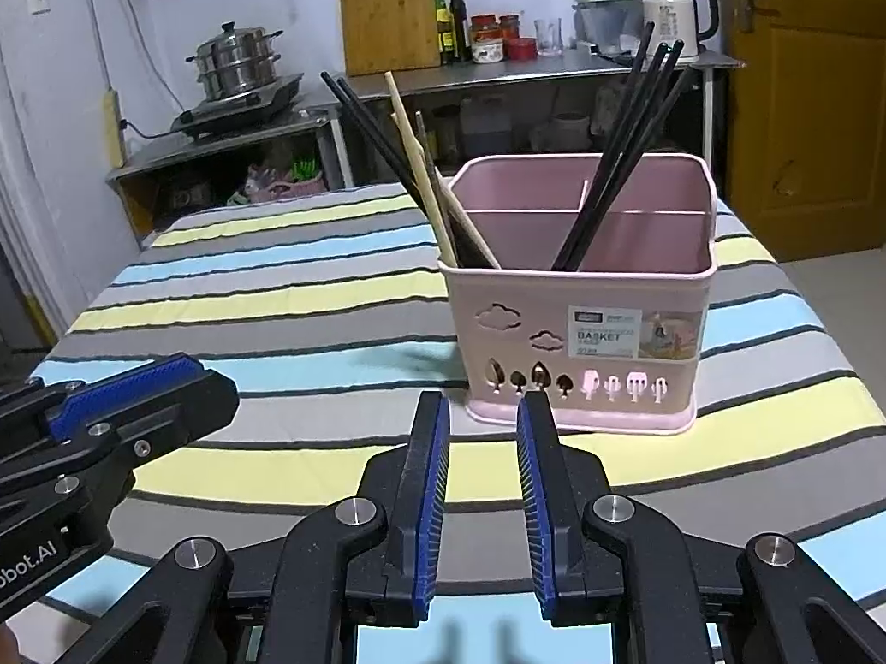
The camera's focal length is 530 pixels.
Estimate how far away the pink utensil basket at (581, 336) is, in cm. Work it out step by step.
Real size ≈ 13.7 cm
Edges: (447, 291), (708, 294)
Apparent size = √((708 - 447)² + (294 - 291)²) = 261 px
Distance = focal length · real size / apparent size = 530 · 13.7 / 261 = 27.8 cm
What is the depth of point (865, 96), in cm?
134.5
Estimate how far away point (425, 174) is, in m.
0.267
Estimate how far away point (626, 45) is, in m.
1.383
